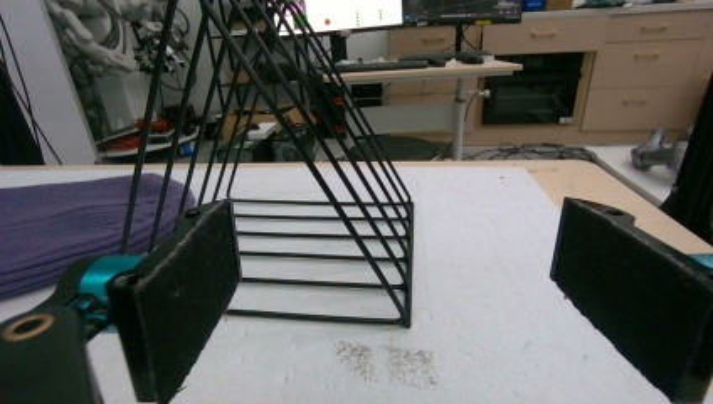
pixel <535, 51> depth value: 2.189 metres.
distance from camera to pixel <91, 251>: 0.274 metres.
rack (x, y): <320, 209>
